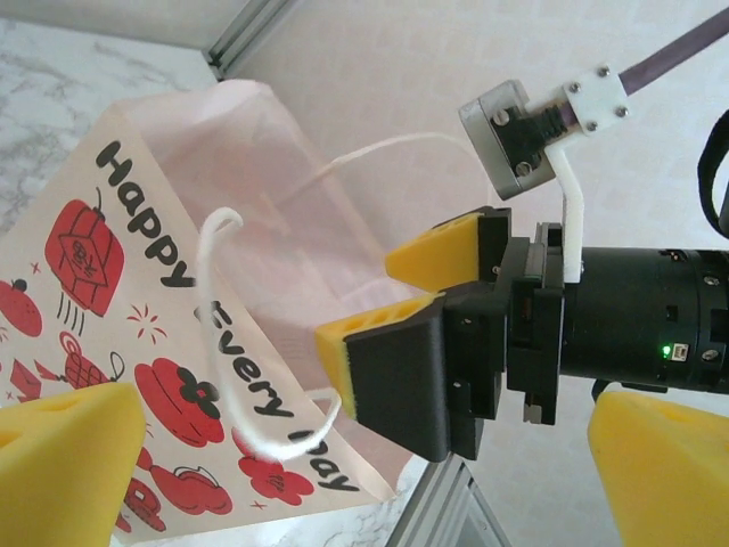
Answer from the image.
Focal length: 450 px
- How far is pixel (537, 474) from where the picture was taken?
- 68.4 cm
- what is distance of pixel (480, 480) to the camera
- 73.6 cm
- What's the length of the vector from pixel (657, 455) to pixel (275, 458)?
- 18.2 cm
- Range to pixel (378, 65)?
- 61.9 cm
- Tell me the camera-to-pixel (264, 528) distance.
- 43.2 cm
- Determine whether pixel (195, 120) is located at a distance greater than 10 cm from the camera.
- yep
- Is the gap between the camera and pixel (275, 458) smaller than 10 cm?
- nope
